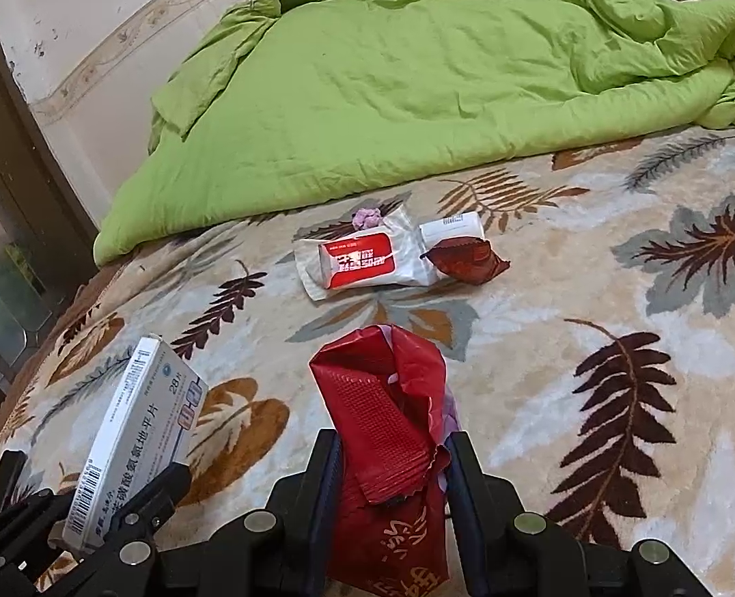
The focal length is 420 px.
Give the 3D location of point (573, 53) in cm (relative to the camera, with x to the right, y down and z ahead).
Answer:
(29.6, -37.2, 49.2)

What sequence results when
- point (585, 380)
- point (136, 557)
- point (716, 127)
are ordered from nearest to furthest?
point (136, 557), point (585, 380), point (716, 127)

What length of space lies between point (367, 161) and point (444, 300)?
0.290 meters

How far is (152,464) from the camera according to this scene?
171 mm

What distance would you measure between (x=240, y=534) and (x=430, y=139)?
521 millimetres

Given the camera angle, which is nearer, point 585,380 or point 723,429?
point 723,429

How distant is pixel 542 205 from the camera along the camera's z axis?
37.1cm

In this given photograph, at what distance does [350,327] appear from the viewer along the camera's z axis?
330 millimetres

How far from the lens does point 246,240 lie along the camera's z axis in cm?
56.5

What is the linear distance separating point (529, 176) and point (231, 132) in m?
0.462

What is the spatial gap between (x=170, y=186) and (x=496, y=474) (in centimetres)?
67.7

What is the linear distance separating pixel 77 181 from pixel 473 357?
1334mm

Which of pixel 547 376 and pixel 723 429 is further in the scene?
pixel 547 376

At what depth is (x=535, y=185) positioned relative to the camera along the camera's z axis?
1.356ft

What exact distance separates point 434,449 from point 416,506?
17 mm

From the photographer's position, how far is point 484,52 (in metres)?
0.535

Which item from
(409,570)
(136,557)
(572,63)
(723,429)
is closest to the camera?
(136,557)

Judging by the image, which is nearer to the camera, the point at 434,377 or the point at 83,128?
the point at 434,377

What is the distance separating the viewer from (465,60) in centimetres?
54.1

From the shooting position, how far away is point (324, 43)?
0.613 m

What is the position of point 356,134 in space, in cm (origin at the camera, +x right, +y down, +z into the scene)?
(-1.8, -23.2, 56.0)

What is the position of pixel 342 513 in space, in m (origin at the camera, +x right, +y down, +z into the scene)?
(-0.007, 0.059, 0.104)

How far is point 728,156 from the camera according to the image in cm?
32.3
